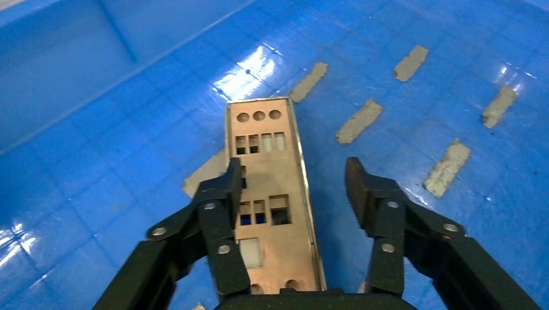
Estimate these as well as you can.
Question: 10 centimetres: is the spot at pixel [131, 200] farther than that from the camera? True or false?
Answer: True.

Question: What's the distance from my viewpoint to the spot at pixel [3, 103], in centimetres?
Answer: 18.7 centimetres.

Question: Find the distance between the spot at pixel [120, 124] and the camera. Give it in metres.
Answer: 0.221 metres.

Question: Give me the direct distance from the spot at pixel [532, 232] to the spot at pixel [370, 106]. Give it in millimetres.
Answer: 133 millimetres.

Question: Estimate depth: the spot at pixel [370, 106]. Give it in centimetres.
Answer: 22.5 centimetres.

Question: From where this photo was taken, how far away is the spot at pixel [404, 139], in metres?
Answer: 0.209 metres.

